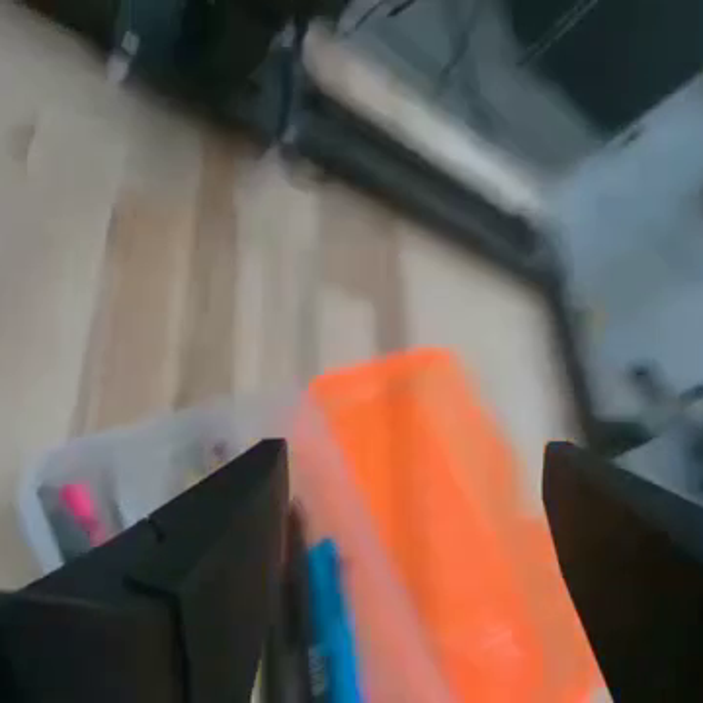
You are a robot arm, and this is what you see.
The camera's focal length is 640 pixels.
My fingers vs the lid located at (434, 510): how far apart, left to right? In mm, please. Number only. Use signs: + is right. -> 33
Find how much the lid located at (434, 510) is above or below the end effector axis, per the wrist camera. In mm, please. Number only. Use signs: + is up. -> -161
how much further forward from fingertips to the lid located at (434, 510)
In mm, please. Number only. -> 222
